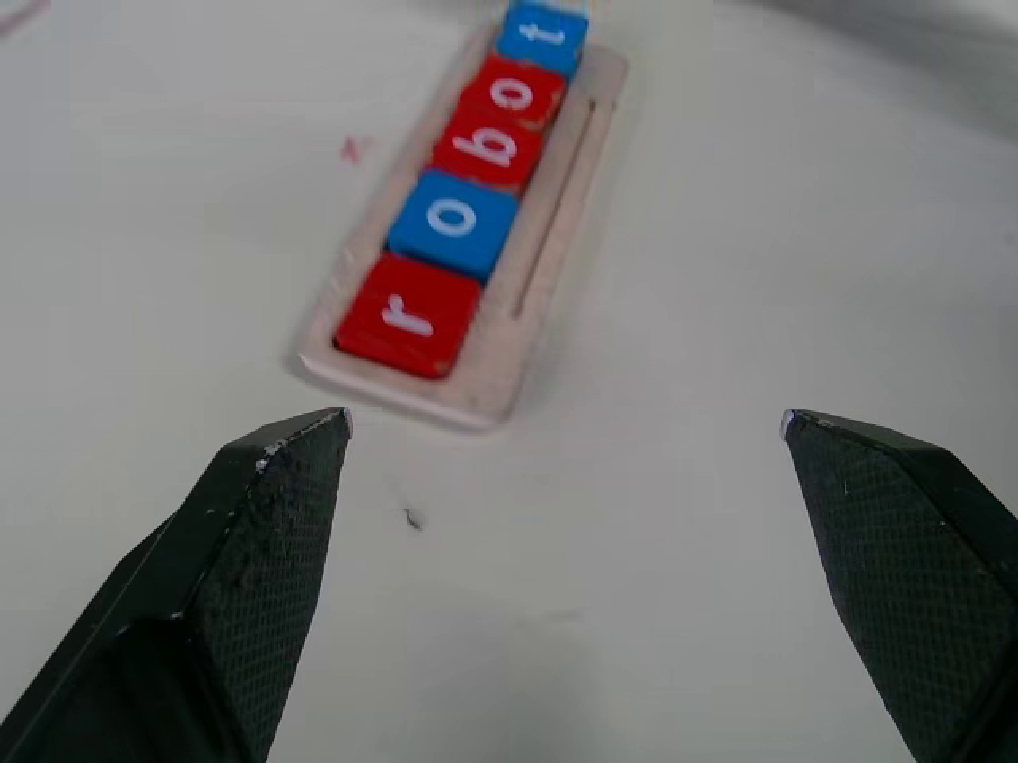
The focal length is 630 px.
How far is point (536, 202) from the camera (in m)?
0.196
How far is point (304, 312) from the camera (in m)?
0.167
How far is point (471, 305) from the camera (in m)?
0.169
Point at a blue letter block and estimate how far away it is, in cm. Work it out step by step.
Pixel: (454, 223)
Edges: (404, 206), (504, 242)
Size in the image = √((504 − 404)² + (242 − 206)²) = 106 px
True size ≈ 3.1 cm
Depth = focal length × true size / size in the image = 630 × 3.1 / 106 = 18.4 cm
